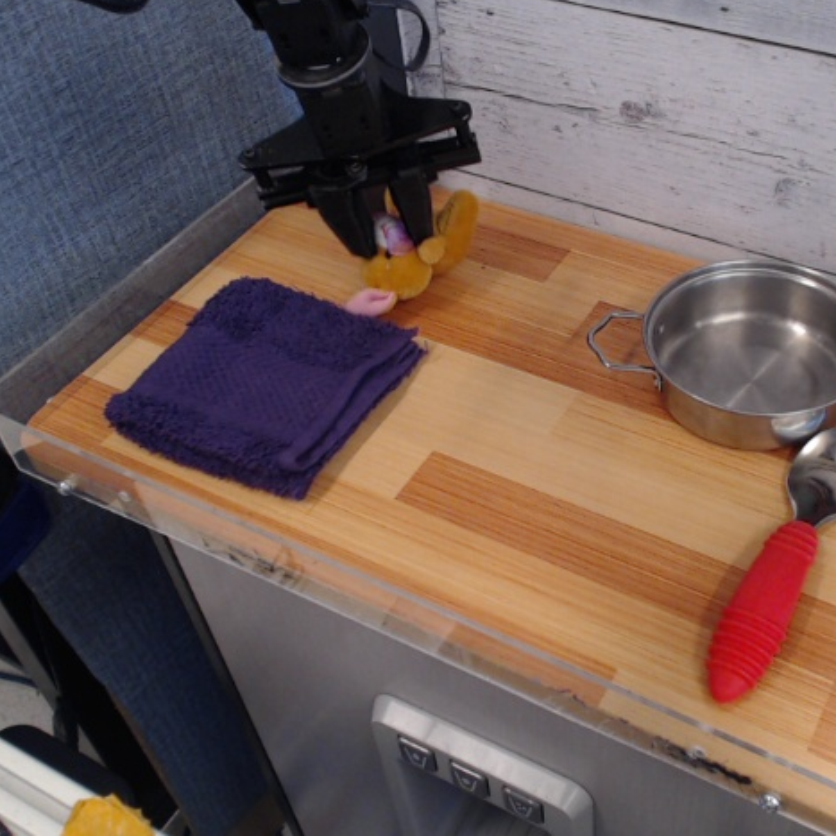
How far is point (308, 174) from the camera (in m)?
0.480
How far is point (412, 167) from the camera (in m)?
0.477
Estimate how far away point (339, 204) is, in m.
0.486
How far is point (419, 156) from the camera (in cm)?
47.9
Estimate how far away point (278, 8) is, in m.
0.402
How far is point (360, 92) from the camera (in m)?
0.440
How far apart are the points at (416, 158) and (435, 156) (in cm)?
1.0
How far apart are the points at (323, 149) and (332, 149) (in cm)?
0.4
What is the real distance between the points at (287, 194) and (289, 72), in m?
0.072
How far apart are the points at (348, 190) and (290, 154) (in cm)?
3.0
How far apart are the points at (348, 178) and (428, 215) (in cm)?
4.0
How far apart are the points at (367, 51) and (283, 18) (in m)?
0.036
